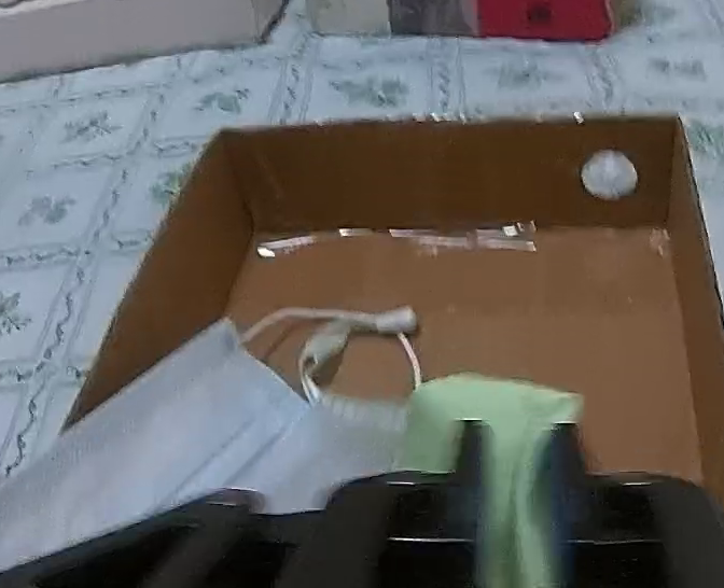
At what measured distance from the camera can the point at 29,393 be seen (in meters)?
0.355

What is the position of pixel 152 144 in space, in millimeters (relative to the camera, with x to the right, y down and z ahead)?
(-132, -90, 483)

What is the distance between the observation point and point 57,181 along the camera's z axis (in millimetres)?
476

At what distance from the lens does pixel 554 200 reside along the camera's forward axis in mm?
355

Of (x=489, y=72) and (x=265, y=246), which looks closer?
(x=265, y=246)

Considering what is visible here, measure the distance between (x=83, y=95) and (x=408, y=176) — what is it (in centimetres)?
30.9

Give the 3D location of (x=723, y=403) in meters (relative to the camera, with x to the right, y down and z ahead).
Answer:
(0.111, 0.035, 0.232)

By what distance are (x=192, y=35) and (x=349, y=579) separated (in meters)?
0.540

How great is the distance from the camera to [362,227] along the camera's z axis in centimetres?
38.5

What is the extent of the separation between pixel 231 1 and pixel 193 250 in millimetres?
272

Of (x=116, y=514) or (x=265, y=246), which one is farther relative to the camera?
(x=265, y=246)

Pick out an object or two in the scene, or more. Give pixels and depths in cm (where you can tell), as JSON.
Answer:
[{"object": "green cloth", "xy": [506, 475]}, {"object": "brown cardboard box", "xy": [690, 249]}, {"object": "white face mask", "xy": [172, 432], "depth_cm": 27.4}]

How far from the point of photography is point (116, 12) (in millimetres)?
551

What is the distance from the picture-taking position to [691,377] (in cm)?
29.1

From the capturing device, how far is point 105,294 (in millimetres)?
394

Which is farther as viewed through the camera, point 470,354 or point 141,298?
point 470,354

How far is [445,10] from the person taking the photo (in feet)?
1.720

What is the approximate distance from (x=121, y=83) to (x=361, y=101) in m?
0.195
